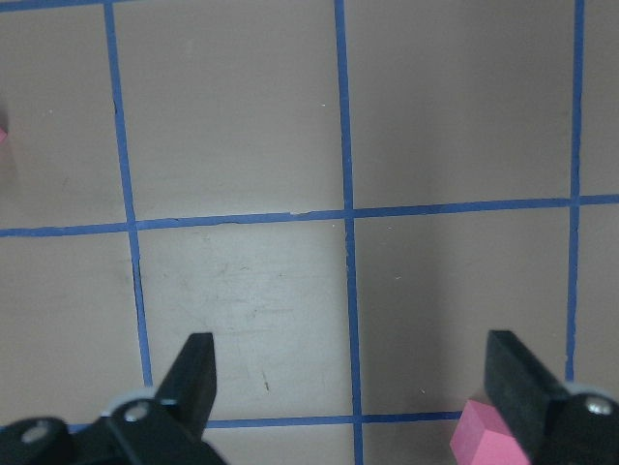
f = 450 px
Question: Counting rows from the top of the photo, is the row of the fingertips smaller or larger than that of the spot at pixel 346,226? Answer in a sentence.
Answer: The row number is larger for the fingertips.

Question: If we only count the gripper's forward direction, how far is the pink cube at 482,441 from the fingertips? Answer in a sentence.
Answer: Counting only the direction the gripper points, the pink cube at 482,441 is ahead of the jaw tips by 25 cm.

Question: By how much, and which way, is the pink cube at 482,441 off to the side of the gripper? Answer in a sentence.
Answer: Laterally, the pink cube at 482,441 lies away from the gripper tips by 15 cm to the right.

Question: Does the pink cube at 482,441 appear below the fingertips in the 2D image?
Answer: Yes.

